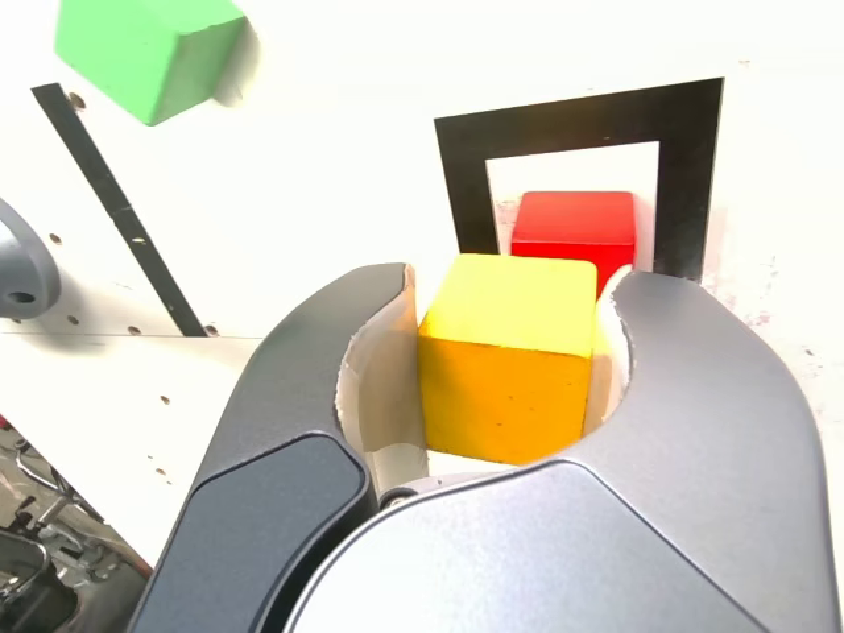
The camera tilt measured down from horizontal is 49 degrees.
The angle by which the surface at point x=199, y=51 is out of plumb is 0 degrees.
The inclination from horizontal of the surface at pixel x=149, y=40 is 3 degrees.
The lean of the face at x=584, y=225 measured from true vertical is 1 degree.
